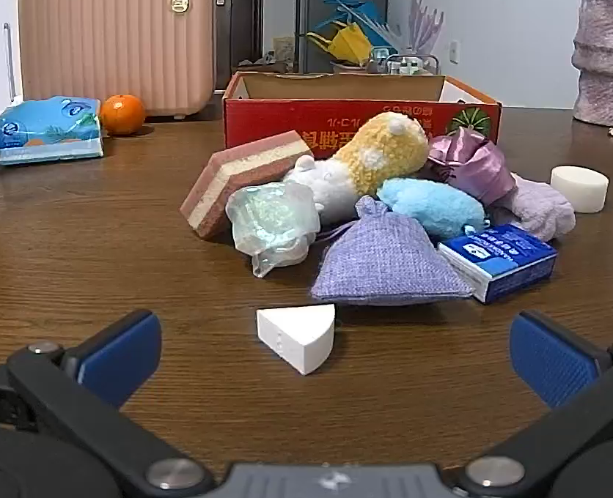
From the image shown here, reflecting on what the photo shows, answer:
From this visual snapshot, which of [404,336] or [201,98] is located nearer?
[404,336]

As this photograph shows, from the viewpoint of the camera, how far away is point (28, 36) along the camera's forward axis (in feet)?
2.306

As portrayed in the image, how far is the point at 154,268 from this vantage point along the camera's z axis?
392 millimetres

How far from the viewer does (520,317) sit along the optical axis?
136 millimetres

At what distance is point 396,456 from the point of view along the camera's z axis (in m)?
0.236

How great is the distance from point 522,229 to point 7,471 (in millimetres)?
419

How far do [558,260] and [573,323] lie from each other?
0.300 ft

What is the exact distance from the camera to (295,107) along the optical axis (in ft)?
1.972

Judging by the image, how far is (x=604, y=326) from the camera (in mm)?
319

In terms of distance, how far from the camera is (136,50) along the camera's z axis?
29.13 inches

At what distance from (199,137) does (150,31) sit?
0.182 meters

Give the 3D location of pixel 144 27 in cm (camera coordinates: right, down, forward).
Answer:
(-24.0, -31.5, 72.7)

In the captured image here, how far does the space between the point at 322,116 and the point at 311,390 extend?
1.305 ft

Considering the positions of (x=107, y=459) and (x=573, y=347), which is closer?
(x=107, y=459)

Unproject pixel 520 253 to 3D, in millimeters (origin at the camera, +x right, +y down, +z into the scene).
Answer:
(148, 5, 361)

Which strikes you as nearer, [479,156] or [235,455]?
[235,455]

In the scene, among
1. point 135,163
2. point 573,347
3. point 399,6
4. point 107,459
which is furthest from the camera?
point 399,6

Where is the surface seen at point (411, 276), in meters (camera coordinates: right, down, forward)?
(0.062, 0.017, 0.323)

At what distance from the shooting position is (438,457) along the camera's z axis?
0.769 ft

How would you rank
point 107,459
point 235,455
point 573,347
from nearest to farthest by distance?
point 107,459 → point 573,347 → point 235,455

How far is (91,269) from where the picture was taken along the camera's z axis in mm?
389

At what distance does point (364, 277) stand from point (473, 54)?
6.178ft

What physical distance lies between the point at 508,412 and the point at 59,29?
30.09 inches
